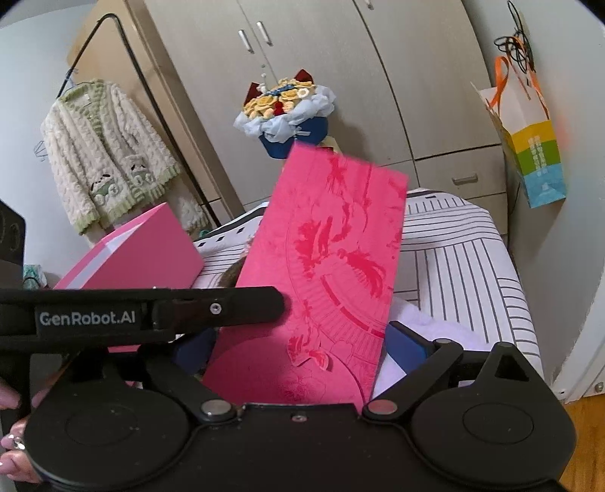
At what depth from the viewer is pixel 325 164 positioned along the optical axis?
0.184 meters

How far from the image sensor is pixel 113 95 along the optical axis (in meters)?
0.894

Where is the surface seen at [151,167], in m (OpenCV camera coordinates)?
(-0.673, -0.438, 1.120)

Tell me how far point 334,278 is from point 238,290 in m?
0.056

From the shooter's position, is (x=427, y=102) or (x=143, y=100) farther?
(x=143, y=100)

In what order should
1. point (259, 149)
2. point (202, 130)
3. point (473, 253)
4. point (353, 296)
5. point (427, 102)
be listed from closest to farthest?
point (353, 296) < point (473, 253) < point (427, 102) < point (259, 149) < point (202, 130)

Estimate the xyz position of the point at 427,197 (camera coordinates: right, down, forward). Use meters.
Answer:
(0.185, -0.094, 0.369)

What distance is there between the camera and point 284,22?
670 mm

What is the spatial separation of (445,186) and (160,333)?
40.51 inches

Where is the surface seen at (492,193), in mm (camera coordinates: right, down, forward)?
(718, -256, 841)

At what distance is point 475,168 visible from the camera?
81.2 centimetres

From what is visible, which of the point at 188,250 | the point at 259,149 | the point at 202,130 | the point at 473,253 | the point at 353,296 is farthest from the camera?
the point at 202,130

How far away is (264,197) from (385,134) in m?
0.528

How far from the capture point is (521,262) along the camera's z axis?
80.4 centimetres

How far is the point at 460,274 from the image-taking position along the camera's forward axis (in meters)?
0.216

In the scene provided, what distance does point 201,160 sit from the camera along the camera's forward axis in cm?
119.1

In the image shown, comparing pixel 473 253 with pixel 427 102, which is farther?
pixel 427 102

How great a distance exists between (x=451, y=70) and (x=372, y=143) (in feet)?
1.275

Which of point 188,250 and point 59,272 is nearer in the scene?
point 188,250

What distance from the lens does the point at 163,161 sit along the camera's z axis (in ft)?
3.553

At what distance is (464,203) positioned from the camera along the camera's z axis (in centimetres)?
30.0

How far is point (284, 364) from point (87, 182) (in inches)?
45.46

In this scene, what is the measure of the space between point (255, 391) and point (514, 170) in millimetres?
662
